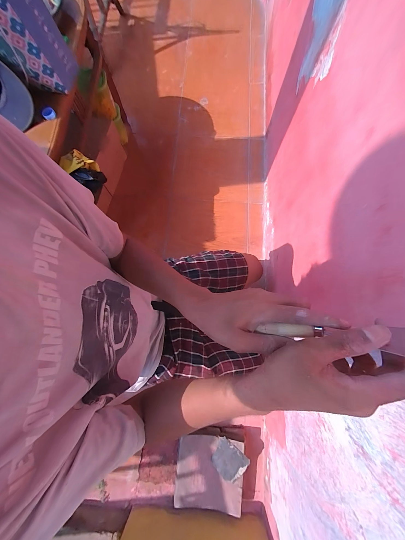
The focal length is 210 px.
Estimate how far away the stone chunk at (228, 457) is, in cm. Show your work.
Opposite edges: (214, 447), (242, 475)
Physical size ~ 14.2 cm
Apparent size = sqrt((242 - 214)**2 + (475 - 447)**2) = 40 px
Depth = focal length * physical size / apparent size = 210 * 14.2 / 40 = 74.5 cm
